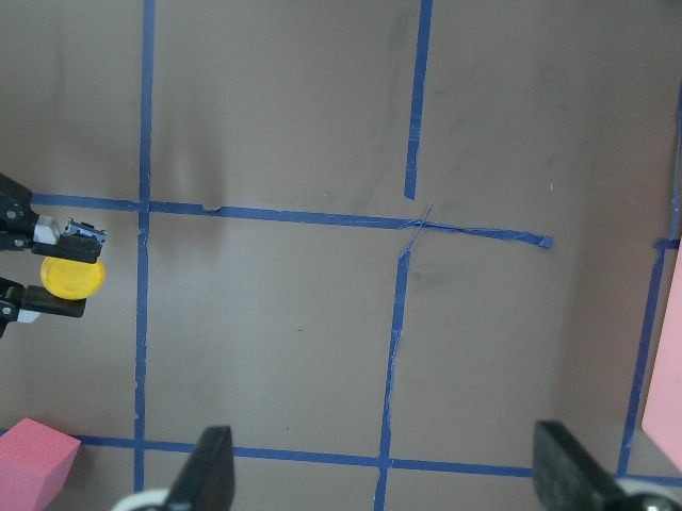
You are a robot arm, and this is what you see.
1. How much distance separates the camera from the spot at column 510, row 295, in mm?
461 millimeters.
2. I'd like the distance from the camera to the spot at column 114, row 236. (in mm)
458 millimeters.
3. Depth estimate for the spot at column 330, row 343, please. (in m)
0.469 meters.
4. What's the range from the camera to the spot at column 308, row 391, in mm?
475 millimeters.
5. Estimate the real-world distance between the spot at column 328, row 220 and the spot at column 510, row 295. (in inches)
7.2 inches.
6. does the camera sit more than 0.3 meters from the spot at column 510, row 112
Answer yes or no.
Yes.
